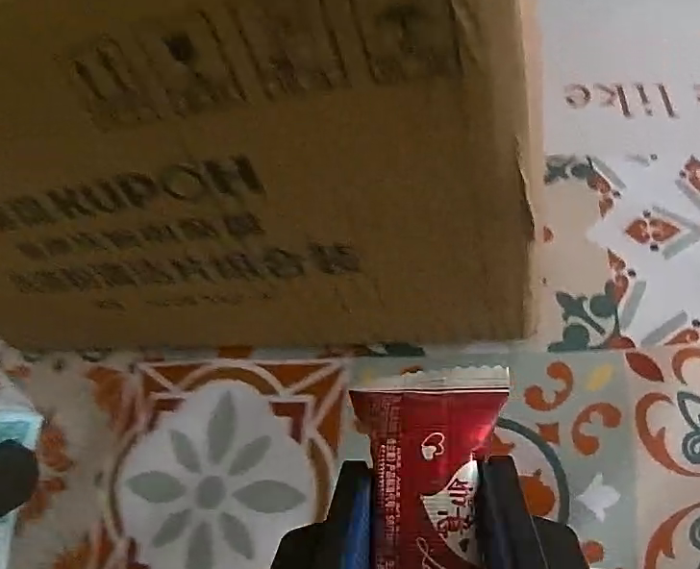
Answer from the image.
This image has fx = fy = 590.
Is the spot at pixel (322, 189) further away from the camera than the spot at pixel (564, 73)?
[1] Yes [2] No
[2]
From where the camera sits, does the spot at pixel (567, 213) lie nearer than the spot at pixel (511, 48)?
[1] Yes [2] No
[2]
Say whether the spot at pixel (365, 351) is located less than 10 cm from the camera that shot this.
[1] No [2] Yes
[1]
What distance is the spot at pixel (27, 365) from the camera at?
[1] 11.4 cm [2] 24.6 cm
[2]
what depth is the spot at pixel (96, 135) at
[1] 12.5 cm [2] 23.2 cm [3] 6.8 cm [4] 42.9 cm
[1]
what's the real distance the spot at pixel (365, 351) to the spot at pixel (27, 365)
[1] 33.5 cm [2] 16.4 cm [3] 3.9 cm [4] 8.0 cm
[2]
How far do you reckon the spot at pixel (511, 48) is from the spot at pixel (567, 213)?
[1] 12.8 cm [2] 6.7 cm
[1]
